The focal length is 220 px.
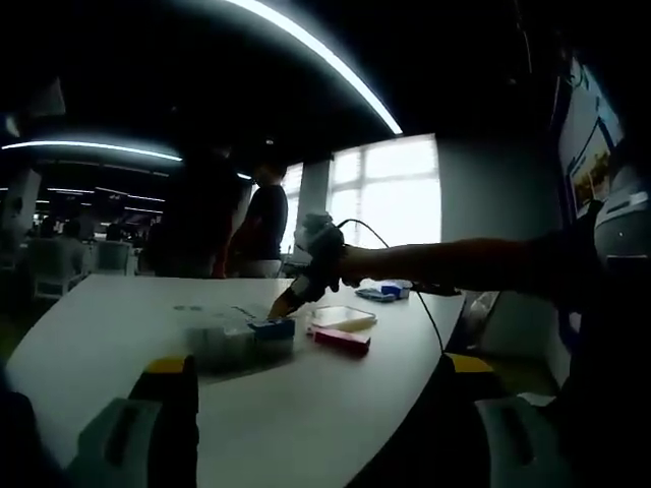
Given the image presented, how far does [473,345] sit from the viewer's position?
2.654 feet

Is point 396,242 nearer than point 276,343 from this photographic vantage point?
No

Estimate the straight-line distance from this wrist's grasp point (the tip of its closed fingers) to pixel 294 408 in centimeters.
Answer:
15.1

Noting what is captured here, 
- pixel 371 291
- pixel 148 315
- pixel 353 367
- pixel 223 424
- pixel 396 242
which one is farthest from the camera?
pixel 396 242

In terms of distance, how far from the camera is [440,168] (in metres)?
2.221

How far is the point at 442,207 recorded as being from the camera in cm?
222.2

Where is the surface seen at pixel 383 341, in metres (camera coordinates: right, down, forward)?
(0.139, 0.192, 0.451)

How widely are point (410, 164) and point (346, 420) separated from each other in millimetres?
2953

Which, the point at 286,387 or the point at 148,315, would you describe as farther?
the point at 148,315

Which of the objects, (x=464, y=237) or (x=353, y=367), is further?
(x=464, y=237)

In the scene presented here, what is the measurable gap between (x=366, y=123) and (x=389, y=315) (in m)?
3.225

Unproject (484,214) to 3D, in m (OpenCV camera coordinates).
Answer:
(1.799, -0.478, 1.862)

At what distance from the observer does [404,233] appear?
257.2cm

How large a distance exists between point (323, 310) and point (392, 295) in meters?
0.523

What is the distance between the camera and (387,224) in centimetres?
274.2

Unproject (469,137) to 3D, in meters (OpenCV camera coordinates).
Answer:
(1.836, -1.494, 1.918)

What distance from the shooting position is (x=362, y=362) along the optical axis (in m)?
0.340

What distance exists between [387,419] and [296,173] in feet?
13.941

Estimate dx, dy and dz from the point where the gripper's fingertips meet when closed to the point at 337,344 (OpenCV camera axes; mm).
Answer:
(31, 124, 283)

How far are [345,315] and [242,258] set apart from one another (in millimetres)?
1066

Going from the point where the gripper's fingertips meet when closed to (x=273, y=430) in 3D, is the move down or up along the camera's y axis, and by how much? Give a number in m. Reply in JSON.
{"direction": "down", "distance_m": 0.124}

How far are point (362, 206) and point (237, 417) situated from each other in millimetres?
3051

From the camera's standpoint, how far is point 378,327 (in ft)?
1.802

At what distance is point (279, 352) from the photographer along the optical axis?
1.098 ft

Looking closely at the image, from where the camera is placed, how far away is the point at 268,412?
18.8 centimetres

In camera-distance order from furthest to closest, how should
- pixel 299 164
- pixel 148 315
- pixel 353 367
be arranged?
pixel 299 164 → pixel 148 315 → pixel 353 367

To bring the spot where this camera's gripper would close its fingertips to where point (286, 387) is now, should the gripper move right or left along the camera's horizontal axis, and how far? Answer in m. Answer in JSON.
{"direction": "left", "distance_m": 0.046}
